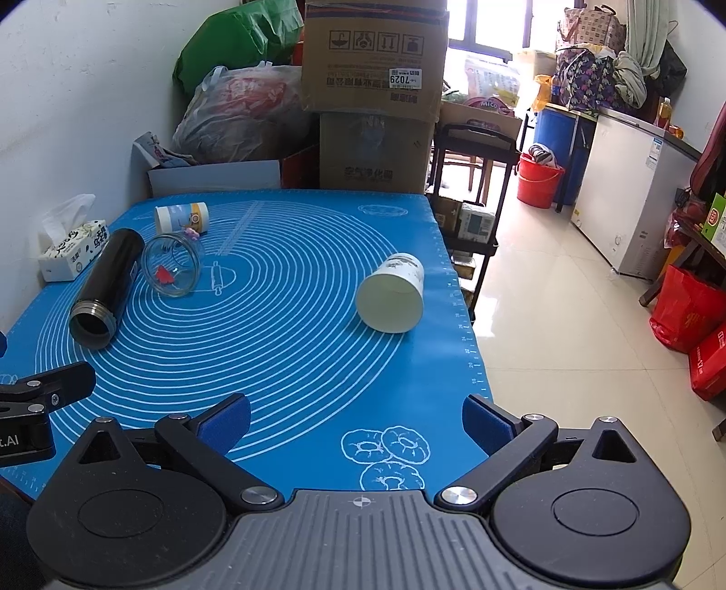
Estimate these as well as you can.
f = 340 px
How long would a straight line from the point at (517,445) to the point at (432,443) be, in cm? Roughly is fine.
approximately 20 cm
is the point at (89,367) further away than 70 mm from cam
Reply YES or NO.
YES
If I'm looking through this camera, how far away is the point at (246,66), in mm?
approximately 630 mm
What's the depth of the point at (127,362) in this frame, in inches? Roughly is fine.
approximately 12 in
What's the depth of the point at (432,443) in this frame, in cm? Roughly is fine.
approximately 26 cm
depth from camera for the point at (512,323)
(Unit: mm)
approximately 1072 mm
